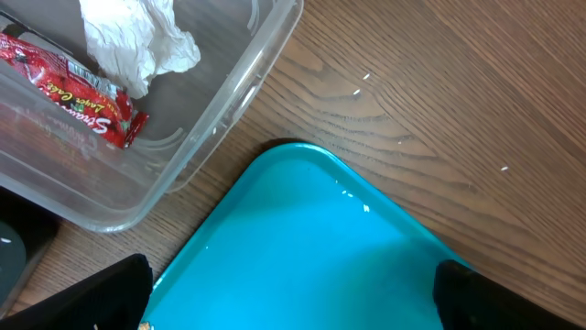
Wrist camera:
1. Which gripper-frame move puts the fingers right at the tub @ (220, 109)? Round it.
3 centimeters left, 4 centimeters up and 6 centimeters forward in the gripper frame.
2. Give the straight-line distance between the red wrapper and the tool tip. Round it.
It's 19 centimeters.
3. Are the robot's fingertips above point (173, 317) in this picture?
Yes.
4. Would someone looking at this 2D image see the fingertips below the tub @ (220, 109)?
Yes.
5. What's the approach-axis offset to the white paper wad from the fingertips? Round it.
Approx. 12 centimeters.
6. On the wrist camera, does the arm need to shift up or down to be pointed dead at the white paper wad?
Shift up.
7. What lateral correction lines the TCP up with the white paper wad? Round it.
That's 9 centimeters left.
